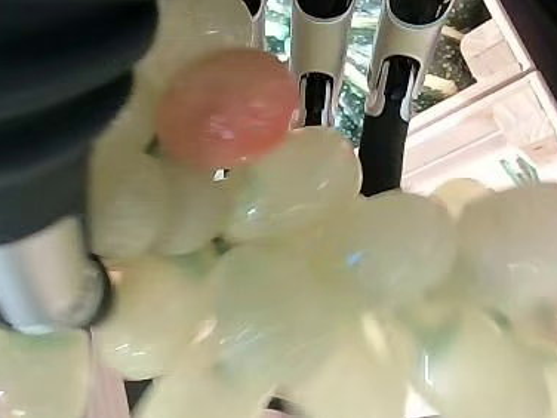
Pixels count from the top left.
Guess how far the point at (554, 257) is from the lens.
8.0cm.

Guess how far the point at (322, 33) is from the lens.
13.1cm.

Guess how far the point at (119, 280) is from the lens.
8.2cm.

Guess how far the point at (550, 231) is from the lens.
8.5cm.

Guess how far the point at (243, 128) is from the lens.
8.4cm.

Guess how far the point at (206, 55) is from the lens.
8.8cm.

